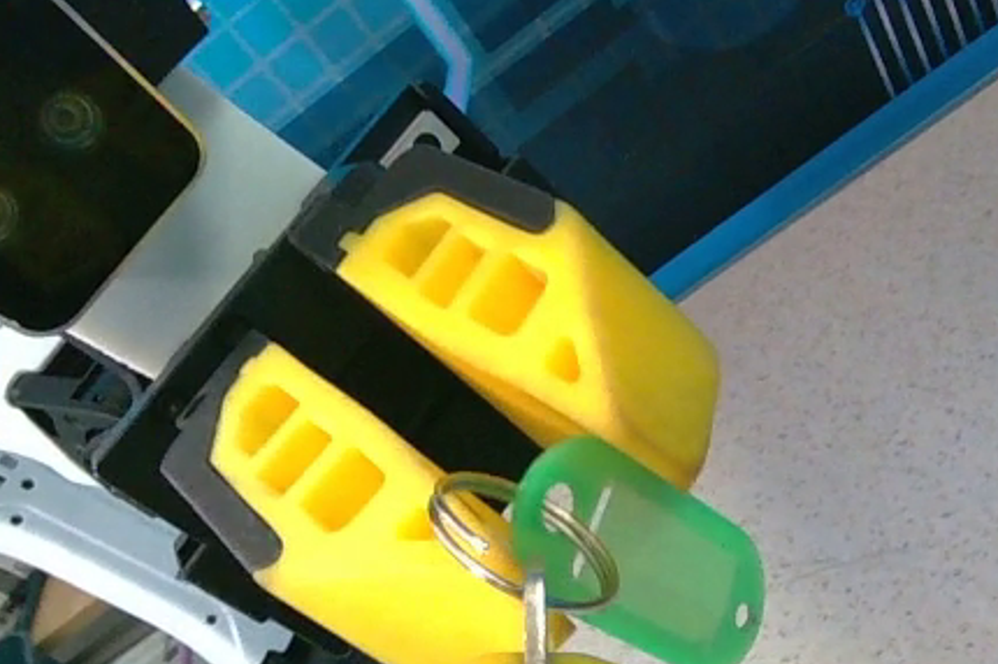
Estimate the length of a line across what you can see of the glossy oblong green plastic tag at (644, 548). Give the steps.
Physical size ≈ 1.9 cm
Endpoints: (597, 626), (680, 489)
Apparent size = √((680 − 597)² + (626 − 489)²) = 160 px
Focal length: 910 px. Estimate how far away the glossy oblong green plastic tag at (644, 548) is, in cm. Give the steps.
Depth = focal length × physical size ÷ apparent size = 910 × 1.9 ÷ 160 = 10.8 cm
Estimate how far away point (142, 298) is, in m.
0.165
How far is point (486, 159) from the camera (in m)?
0.183
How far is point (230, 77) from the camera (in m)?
0.660
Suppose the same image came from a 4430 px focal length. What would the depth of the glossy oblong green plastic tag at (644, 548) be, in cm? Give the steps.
Depth = focal length × physical size ÷ apparent size = 4430 × 1.9 ÷ 160 = 52.6 cm
